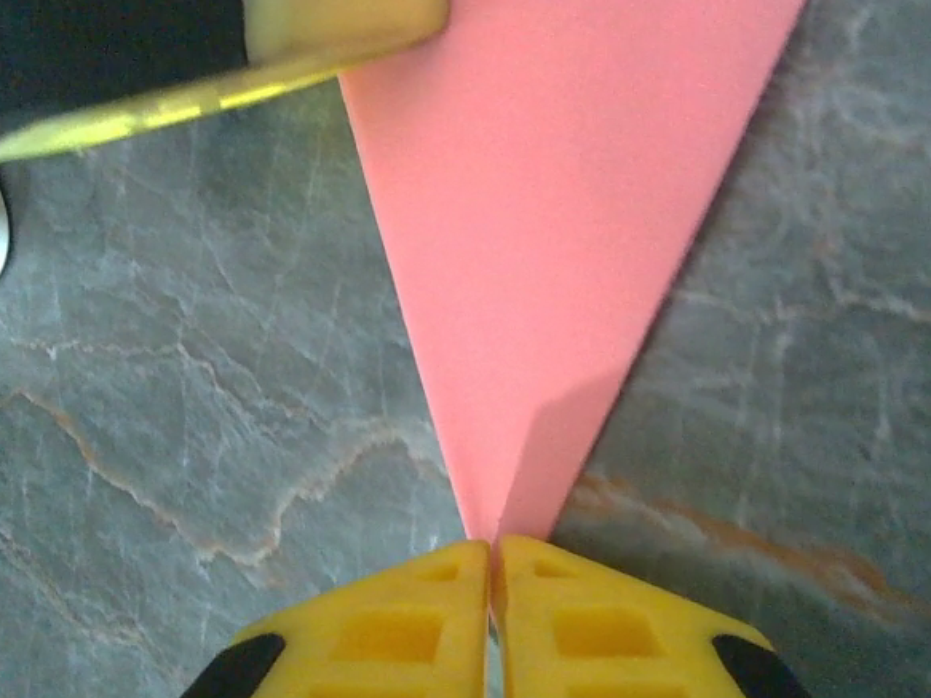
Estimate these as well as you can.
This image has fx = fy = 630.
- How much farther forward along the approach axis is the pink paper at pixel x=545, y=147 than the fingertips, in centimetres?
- Approximately 2.1 centimetres
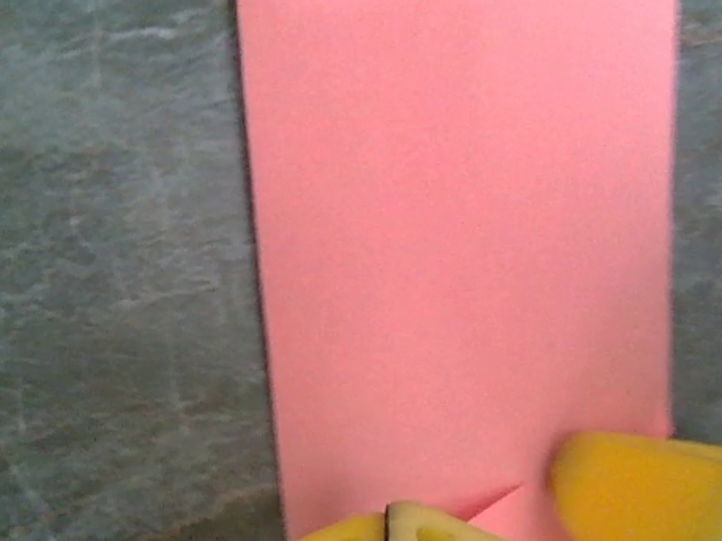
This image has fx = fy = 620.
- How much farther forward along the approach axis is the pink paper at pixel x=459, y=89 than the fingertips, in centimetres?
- Approximately 4.4 centimetres
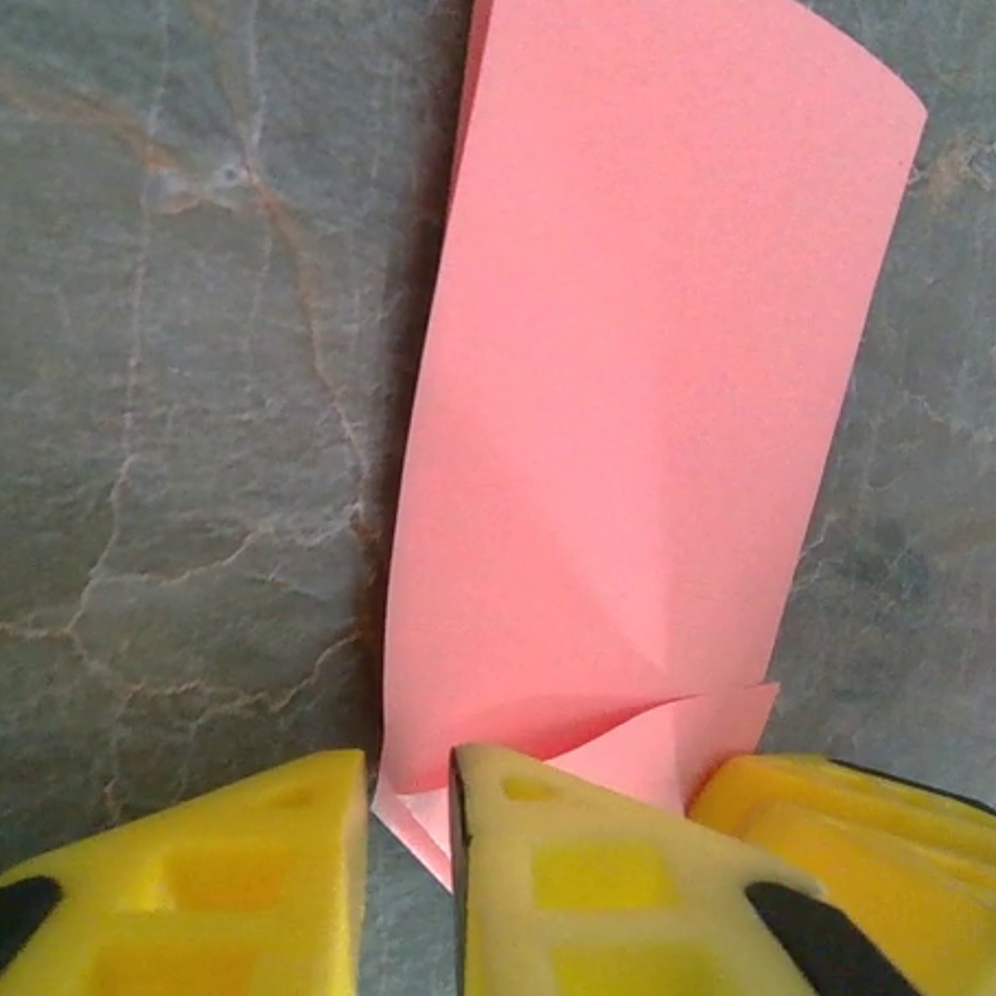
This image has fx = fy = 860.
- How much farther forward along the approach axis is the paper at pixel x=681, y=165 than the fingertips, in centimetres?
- Approximately 5.1 centimetres
